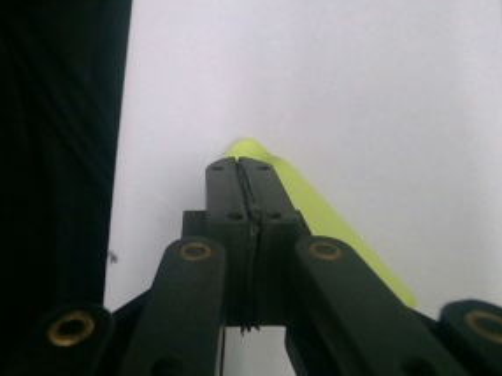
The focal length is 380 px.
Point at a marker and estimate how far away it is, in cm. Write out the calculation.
Pixel: (323, 213)
Opposite edges: (237, 141), (416, 301)
Apparent span = √((416 - 237)² + (301 - 141)²) = 240 px
Real span ≈ 6.9 cm
Depth = focal length · real span / apparent span = 380 · 6.9 / 240 = 10.9 cm
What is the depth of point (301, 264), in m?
0.067
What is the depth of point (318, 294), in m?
0.060
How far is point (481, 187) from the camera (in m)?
0.112
